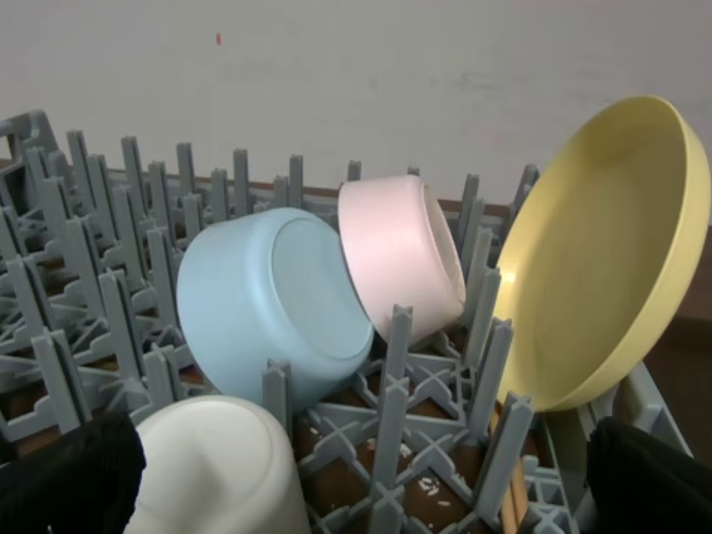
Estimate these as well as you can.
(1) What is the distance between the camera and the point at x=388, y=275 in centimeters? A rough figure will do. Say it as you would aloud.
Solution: twenty-eight centimetres
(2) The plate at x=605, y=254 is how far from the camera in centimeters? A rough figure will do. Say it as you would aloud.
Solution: twenty-seven centimetres
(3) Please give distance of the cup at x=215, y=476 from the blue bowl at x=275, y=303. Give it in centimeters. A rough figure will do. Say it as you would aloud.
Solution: nine centimetres
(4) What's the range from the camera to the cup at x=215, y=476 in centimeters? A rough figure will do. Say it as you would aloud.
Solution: fifteen centimetres
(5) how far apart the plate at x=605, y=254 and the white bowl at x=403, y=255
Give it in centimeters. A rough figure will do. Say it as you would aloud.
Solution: eleven centimetres
